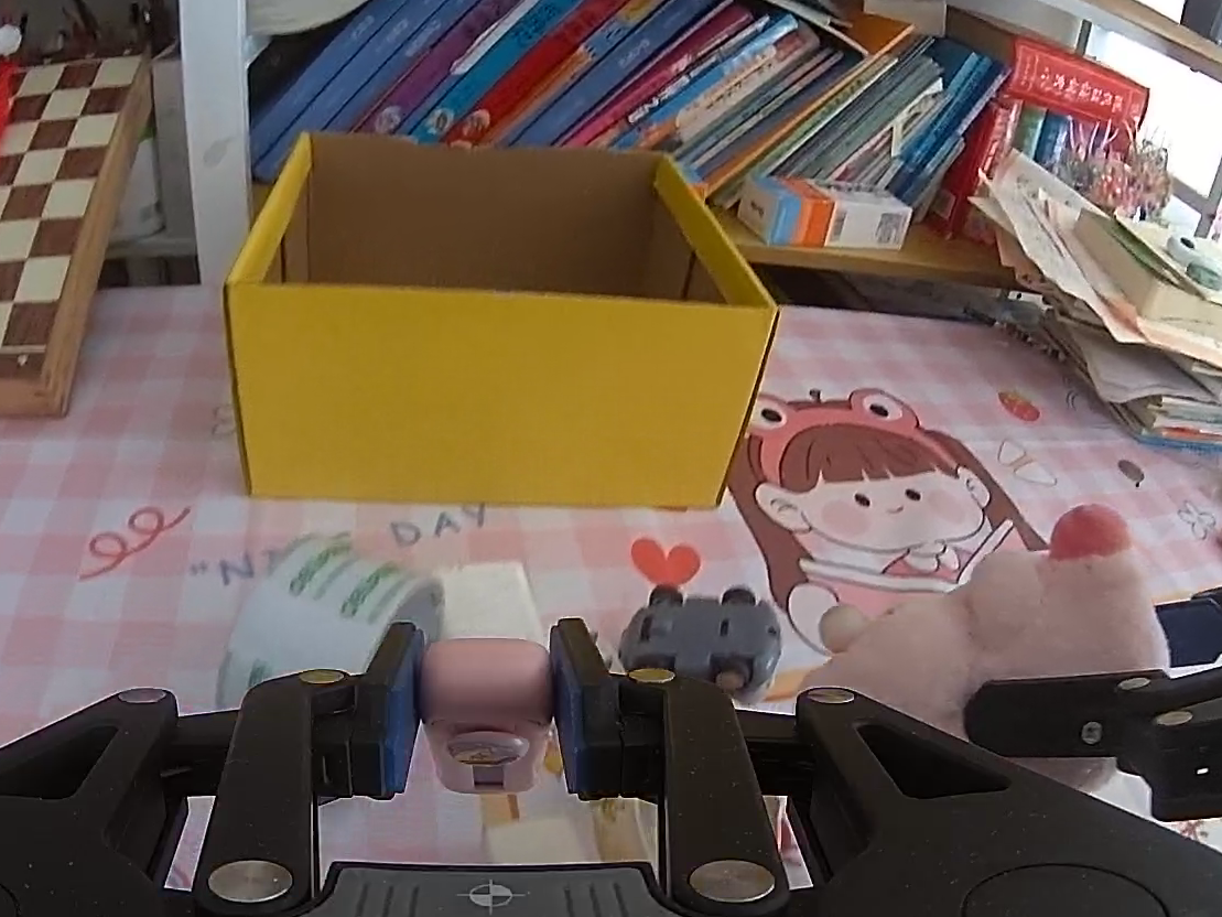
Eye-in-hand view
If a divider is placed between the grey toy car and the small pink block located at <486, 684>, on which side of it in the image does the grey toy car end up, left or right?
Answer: right
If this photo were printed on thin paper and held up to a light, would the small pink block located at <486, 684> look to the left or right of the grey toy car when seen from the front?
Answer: left
